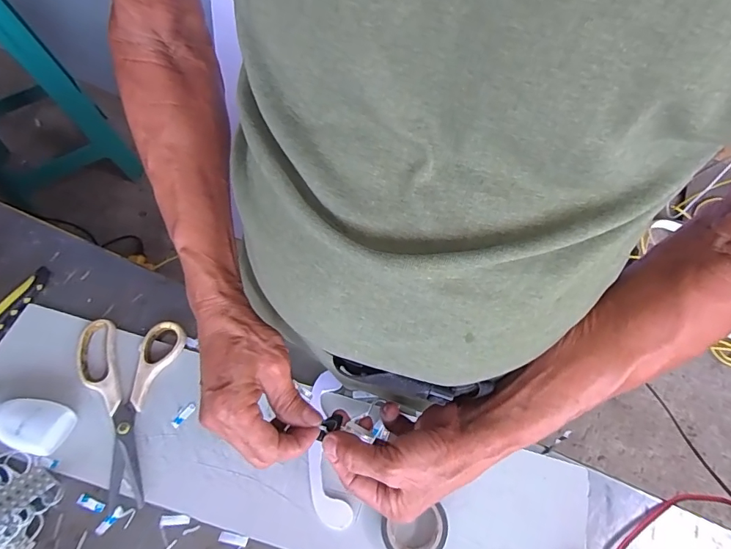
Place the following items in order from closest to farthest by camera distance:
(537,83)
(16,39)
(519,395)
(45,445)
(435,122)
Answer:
(537,83), (435,122), (519,395), (45,445), (16,39)

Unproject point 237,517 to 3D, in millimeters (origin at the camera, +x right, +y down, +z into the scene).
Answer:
(-114, 218, 397)

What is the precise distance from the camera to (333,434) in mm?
338

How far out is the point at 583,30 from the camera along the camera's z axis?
14.5 cm

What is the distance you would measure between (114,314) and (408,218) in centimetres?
39.8

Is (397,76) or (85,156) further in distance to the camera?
(85,156)

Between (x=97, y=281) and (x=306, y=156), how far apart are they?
0.39 meters

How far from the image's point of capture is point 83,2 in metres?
1.59

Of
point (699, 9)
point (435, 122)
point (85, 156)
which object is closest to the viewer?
point (699, 9)

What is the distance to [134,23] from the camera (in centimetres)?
33.4

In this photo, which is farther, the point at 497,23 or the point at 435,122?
the point at 435,122

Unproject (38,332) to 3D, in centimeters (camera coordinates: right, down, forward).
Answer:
(-35.0, 6.2, 48.9)

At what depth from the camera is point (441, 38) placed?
0.17 metres

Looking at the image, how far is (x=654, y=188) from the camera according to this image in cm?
21.7

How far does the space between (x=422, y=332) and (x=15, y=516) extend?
0.39 metres

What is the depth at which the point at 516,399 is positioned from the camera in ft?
1.01

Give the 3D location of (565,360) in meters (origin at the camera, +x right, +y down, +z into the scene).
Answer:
(0.145, 0.062, 0.304)

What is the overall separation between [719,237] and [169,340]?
0.50 m

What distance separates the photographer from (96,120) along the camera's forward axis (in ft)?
4.90

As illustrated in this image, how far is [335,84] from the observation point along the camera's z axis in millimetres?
209

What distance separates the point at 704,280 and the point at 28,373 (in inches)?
23.80

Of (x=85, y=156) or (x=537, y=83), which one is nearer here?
(x=537, y=83)

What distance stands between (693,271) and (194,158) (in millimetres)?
374
